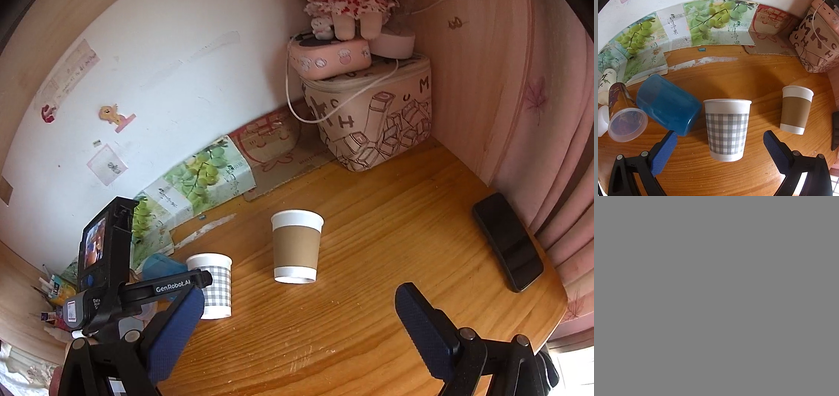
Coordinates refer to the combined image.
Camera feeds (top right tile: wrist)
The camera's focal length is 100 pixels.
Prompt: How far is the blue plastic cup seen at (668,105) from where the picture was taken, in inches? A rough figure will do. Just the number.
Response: 5

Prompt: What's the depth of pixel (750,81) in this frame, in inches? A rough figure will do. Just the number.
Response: 8

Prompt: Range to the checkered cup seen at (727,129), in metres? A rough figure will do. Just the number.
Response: 0.13

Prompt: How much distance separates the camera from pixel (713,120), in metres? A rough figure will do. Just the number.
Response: 0.13

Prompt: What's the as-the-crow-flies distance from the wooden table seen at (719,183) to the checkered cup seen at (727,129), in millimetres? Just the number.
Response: 133

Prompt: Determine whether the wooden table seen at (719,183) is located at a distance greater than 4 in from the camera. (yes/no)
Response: yes

